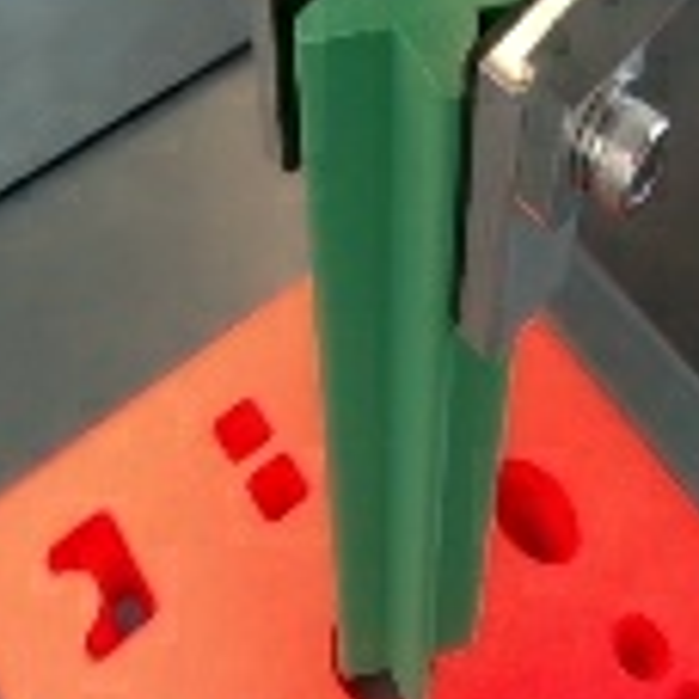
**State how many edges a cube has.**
A cube has twelve edges.

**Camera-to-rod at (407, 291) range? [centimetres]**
Depth: 14.8 cm.

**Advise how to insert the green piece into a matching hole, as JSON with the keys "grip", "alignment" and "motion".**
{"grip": "hold it firmly by its sides so it doesn't twist", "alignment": "turn it until its ridges match the outline of the hole", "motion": "lower it slowly and stop if it meets resistance"}

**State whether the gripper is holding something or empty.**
The gripper is holding a green piece between its jaws.

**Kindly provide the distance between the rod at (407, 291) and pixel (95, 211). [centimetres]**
Close to 38.3 cm.

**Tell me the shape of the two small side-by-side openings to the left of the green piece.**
Square with rounded corners

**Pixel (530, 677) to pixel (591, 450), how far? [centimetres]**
About 7.6 cm, straight-line.

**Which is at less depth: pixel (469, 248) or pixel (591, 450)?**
I'd say pixel (469, 248).

